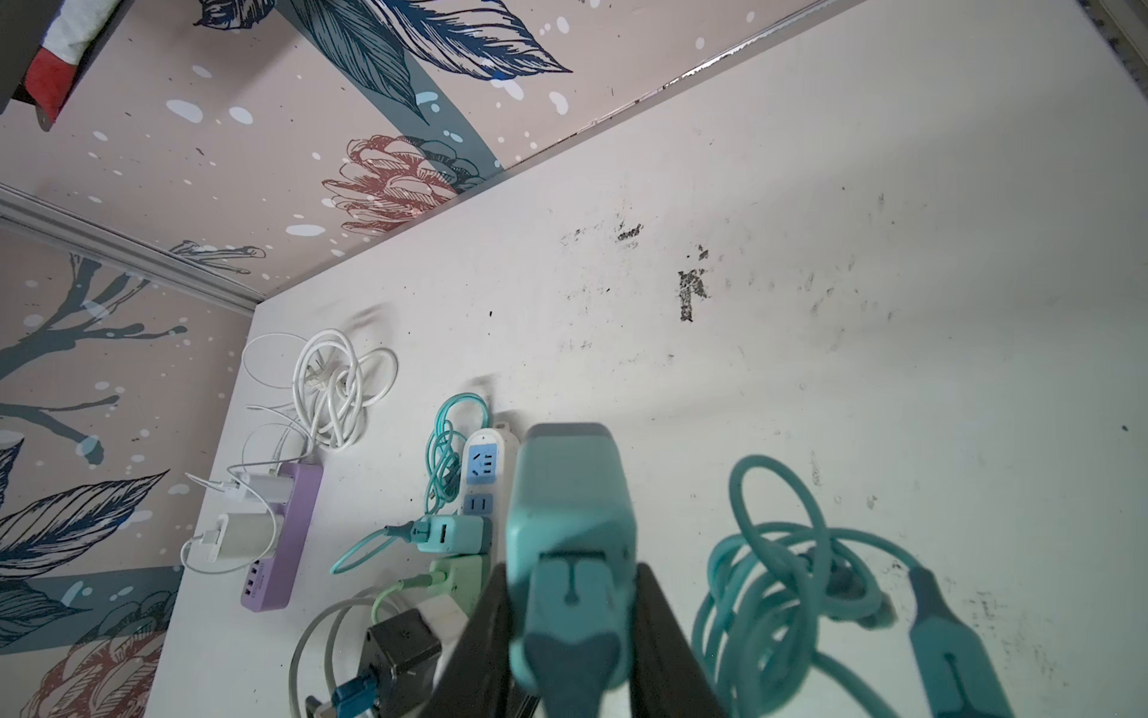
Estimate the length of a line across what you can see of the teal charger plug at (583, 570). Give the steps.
True span ≈ 2.5 cm
Edge pixels: (506, 570), (635, 570)
Span in the image = 635 − 506 = 129 px
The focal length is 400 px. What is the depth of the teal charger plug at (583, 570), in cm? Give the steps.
Distance from the camera = focal length × true span / span in the image = 400 × 2.5 / 129 = 7.8 cm
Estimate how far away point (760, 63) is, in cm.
38.8
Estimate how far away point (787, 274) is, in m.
0.316
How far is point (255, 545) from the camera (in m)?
0.461
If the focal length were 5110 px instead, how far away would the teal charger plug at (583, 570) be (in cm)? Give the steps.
Distance from the camera = focal length × true span / span in the image = 5110 × 2.5 / 129 = 99.0 cm
